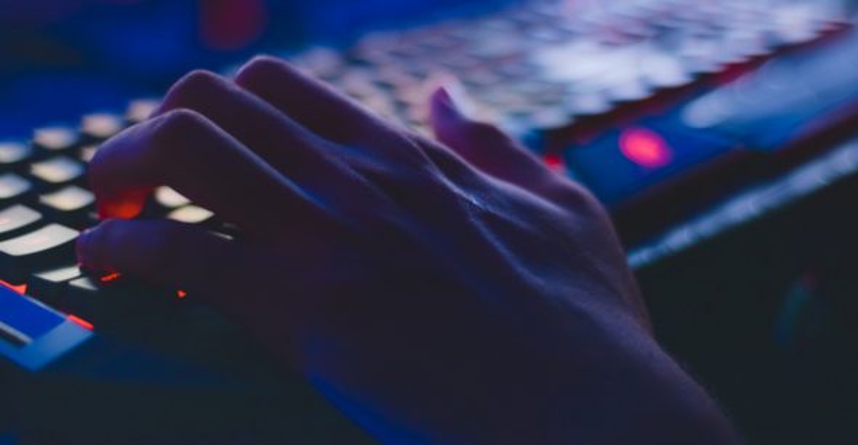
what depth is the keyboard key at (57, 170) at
About 327 mm.
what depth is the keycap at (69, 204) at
About 313 mm.
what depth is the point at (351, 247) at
About 304 mm.
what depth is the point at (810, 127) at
About 413 mm.
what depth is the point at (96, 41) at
About 399 mm.
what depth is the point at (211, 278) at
About 289 mm.
